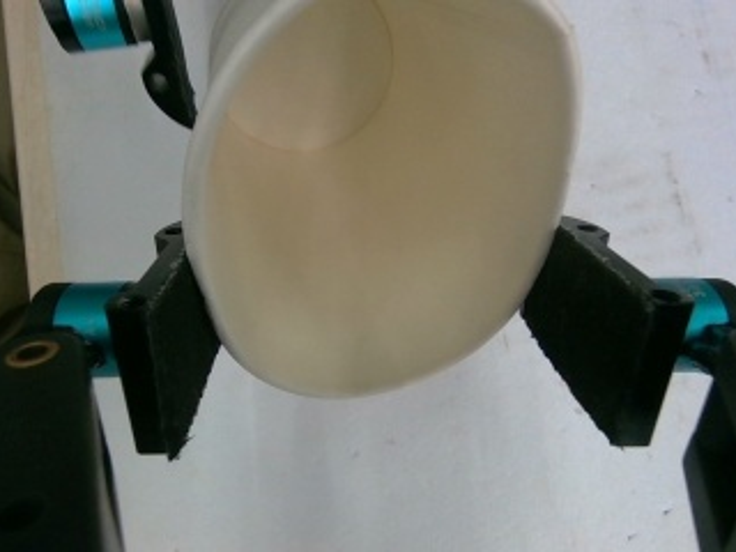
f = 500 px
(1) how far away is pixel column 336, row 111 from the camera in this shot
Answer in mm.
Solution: 160 millimeters
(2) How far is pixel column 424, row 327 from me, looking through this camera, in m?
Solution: 0.119 meters
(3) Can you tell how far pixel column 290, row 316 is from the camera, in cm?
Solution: 10.8 centimeters
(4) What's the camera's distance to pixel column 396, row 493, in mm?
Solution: 191 millimeters
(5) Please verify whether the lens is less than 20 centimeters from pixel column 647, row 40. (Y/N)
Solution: N
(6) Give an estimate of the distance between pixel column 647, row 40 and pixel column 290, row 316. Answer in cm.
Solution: 23.5 centimeters
